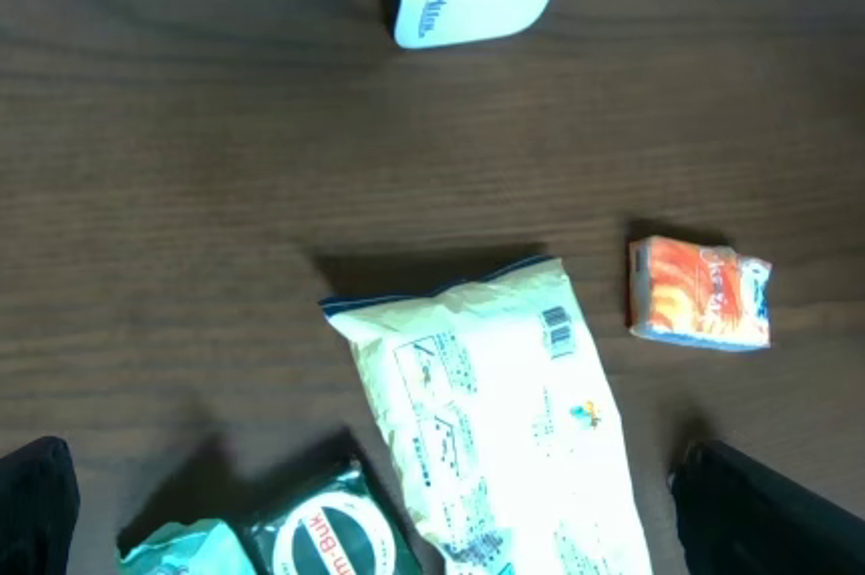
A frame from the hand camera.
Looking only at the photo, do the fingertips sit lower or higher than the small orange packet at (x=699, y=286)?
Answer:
lower
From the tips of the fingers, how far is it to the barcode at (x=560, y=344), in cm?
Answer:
about 23.4 centimeters
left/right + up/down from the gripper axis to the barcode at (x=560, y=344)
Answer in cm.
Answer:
right by 9.0 centimeters, down by 10.6 centimeters
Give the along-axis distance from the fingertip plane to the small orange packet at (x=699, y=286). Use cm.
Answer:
about 22.7 centimeters
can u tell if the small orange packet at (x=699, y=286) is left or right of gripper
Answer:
right
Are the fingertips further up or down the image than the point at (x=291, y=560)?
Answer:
up
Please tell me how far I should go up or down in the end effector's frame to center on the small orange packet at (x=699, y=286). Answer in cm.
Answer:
down by 9.7 centimeters
